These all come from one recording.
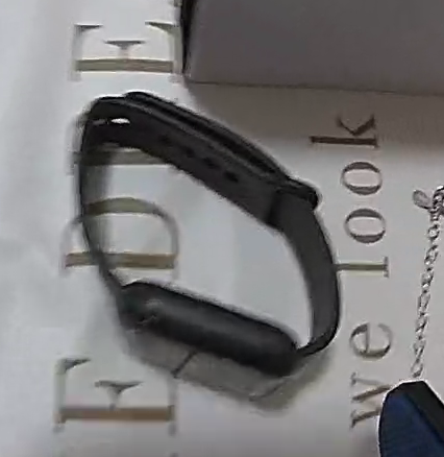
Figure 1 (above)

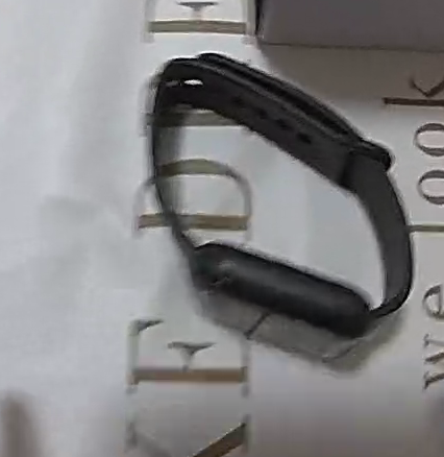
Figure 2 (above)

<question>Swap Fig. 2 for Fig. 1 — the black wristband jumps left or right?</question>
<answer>Left</answer>
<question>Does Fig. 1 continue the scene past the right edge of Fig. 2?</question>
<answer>Yes</answer>
